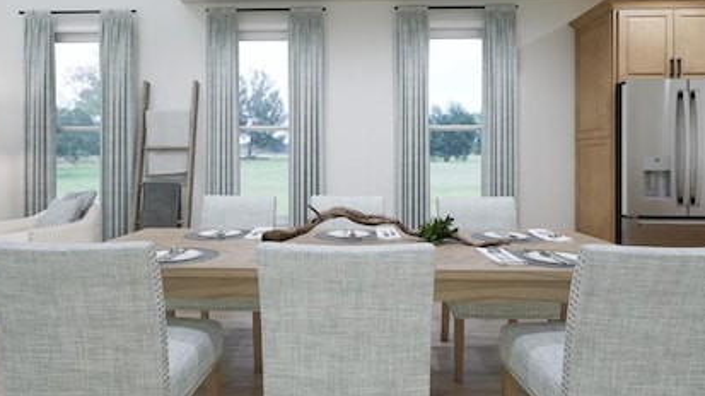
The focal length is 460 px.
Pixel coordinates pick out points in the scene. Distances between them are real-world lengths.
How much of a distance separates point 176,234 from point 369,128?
2323 mm

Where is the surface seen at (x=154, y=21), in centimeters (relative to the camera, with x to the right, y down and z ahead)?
(-184, -164, 411)

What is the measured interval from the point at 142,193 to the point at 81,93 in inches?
50.0

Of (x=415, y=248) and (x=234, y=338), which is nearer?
(x=415, y=248)

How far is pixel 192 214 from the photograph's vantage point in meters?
4.20

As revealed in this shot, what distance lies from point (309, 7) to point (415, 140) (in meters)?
1.53

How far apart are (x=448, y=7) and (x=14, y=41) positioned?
4037 mm

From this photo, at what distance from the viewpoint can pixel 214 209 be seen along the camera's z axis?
9.02 feet

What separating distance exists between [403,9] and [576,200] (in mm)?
2297

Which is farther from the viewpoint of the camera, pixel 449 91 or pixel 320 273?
pixel 449 91

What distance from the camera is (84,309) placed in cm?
123

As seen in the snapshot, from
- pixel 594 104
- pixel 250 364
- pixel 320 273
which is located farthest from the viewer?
pixel 594 104

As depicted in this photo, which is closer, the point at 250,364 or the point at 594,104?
the point at 250,364

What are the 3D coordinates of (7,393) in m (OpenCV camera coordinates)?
(-0.96, 0.54, 1.29)

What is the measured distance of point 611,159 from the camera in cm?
364

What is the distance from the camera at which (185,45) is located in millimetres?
4157

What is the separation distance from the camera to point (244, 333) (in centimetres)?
304

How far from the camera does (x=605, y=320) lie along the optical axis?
123 cm

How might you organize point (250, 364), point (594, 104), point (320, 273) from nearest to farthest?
1. point (320, 273)
2. point (250, 364)
3. point (594, 104)

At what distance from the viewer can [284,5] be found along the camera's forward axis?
4.06 metres

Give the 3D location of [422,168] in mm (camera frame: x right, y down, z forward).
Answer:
(614, -276, 4144)

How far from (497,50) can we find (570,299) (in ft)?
10.8

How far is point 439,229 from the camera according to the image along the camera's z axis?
6.75 ft
